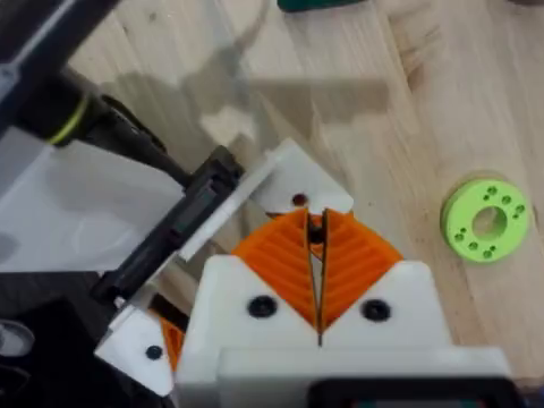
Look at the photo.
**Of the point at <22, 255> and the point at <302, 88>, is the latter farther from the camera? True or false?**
True

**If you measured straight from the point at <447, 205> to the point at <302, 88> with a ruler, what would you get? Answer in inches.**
7.4

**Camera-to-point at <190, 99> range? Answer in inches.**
15.6

